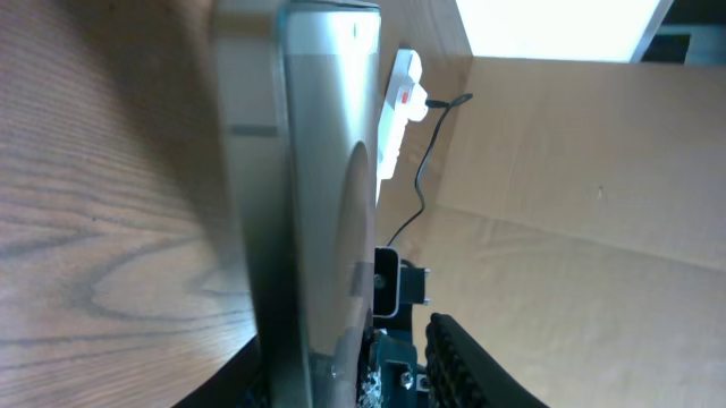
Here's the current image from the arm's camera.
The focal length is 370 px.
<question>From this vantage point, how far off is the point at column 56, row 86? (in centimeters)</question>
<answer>21.0 cm.</answer>
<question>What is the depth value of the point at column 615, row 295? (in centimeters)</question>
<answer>79.5 cm.</answer>
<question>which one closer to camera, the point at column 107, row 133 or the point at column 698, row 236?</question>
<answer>The point at column 107, row 133.</answer>
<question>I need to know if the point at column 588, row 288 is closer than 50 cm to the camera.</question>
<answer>No.</answer>
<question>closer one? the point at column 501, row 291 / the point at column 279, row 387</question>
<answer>The point at column 279, row 387.</answer>
